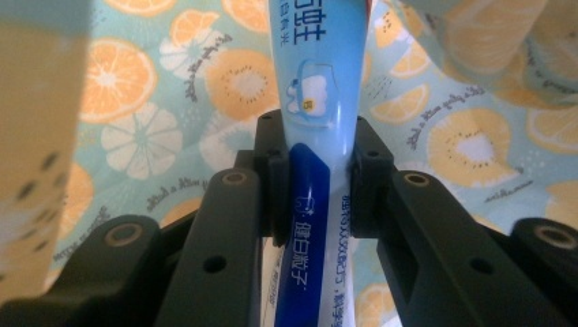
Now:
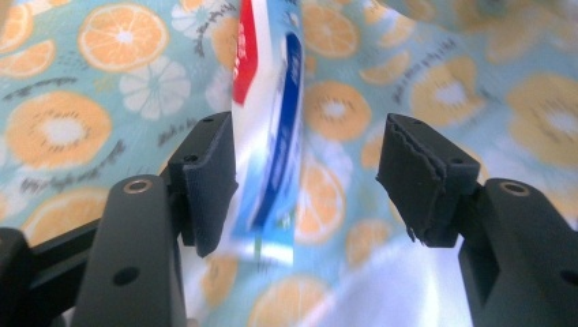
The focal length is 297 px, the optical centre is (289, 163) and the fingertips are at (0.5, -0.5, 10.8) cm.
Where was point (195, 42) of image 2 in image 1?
[187, 84]
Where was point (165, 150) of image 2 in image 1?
[158, 213]
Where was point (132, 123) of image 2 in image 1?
[117, 185]
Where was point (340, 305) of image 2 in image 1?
out of view
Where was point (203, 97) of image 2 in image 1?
[197, 150]
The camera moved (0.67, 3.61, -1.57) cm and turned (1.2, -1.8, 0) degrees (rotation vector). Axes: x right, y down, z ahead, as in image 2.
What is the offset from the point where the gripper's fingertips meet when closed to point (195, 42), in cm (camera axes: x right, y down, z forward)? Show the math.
In image 1: (187, 84)
Lens distortion: small
Without the rotation = (187, 84) rotated by (-1.2, 1.8, 0) degrees = (198, 91)
Parallax in y = 91 - 42 = 49 px
Pixels from centre = 91 - 163 = -72 px
Depth = (focal length * move down - pixels from centre * move ahead) / parallax = (297 * 3.61 - (-72) * (-1.57)) / 49 = (1072.17 - 113.04) / 49 = 959.13 / 49 = 19.6 cm
Right of the camera = (x - centre x) * depth / focal length = (195 - 289) * 19.6 / 297 = -6.2 cm
Down from the camera = (y - centre y) * depth / focal length = (42 - 163) * 19.6 / 297 = -8.0 cm
From the fingertips = (right, down, depth) - fingertips = (-6.2, -8.0, 19.6) - (0.5, -0.5, 10.8) = (-6.7, -7.5, 8.8) cm
Is that point where the fingertips would close? no
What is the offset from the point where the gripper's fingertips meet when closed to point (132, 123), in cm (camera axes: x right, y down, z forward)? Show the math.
In image 1: (117, 185)
Lens distortion: small
Without the rotation = (117, 185) rotated by (-1.2, 1.8, 0) degrees = (129, 191)
Parallax in y = 191 - 123 = 68 px
Pixels from centre = 191 - 163 = 28 px
Depth = (focal length * move down - pixels from centre * move ahead) / parallax = (297 * 3.61 - 28 * (-1.57)) / 68 = (1072.17 - (-43.96)) / 68 = 1116.13 / 68 = 16.4 cm
Right of the camera = (x - centre x) * depth / focal length = (132 - 289) * 16.4 / 297 = -8.7 cm
Down from the camera = (y - centre y) * depth / focal length = (123 - 163) * 16.4 / 297 = -2.2 cm
From the fingertips = (right, down, depth) - fingertips = (-8.7, -2.2, 16.4) - (0.5, -0.5, 10.8) = (-9.2, -1.7, 5.6) cm
Is that point where the fingertips would close? no
